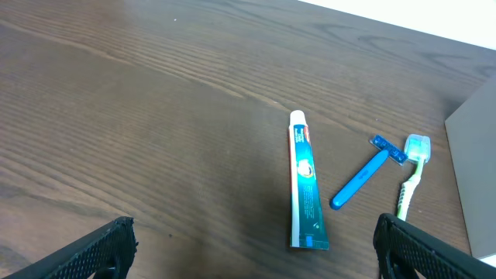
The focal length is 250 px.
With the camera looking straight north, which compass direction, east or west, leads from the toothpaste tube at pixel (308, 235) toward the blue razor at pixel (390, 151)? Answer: east
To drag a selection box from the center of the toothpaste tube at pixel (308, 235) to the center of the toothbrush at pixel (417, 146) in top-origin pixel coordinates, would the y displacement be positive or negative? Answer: negative
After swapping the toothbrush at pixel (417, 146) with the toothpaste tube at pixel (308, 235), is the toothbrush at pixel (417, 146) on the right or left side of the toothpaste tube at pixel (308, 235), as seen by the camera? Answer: left
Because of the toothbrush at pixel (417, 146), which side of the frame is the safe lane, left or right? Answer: left
